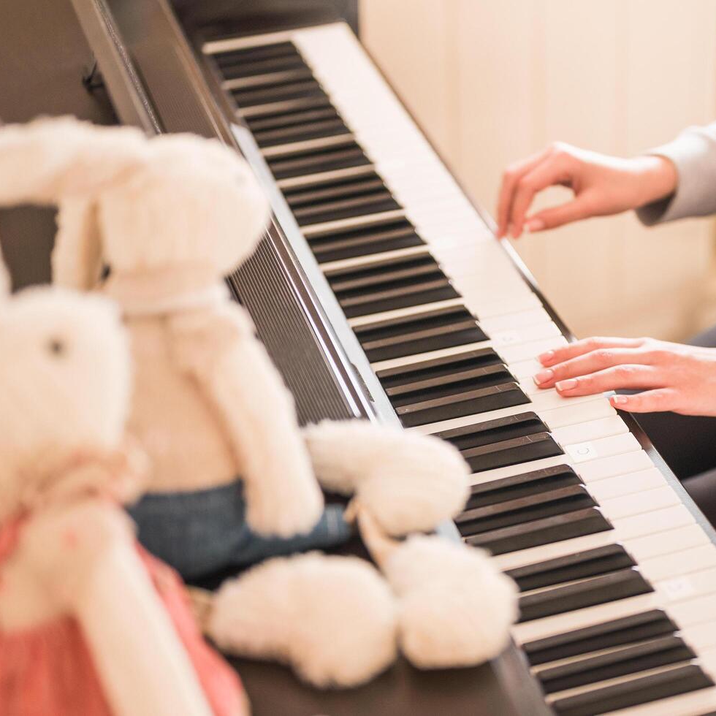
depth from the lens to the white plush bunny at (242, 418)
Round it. About 82 centimeters.
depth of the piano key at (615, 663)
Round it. About 97 centimeters.
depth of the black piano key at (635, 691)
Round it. About 95 centimeters.
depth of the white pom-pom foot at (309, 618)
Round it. About 85 centimeters.
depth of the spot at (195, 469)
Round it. About 83 centimeters.
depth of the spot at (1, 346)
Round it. About 74 centimeters.
